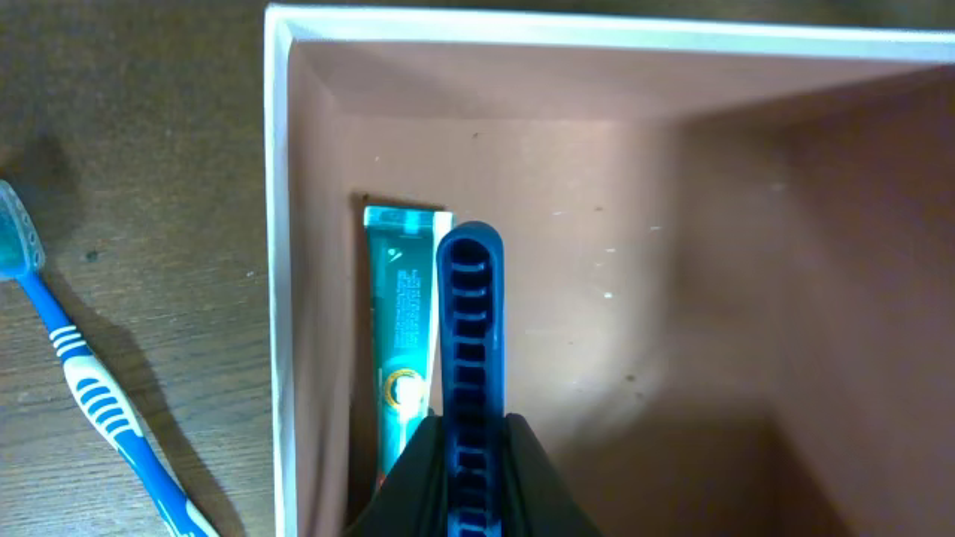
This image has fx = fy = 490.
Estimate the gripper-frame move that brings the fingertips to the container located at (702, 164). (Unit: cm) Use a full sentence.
To land the fingertips on the container, translate the gripper 10 cm to the right, 2 cm up and 14 cm forward.
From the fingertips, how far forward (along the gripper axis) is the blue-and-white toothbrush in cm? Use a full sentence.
In the gripper's forward direction, the gap from the tips to the blue-and-white toothbrush measures 7 cm.
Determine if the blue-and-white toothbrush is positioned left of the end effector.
yes
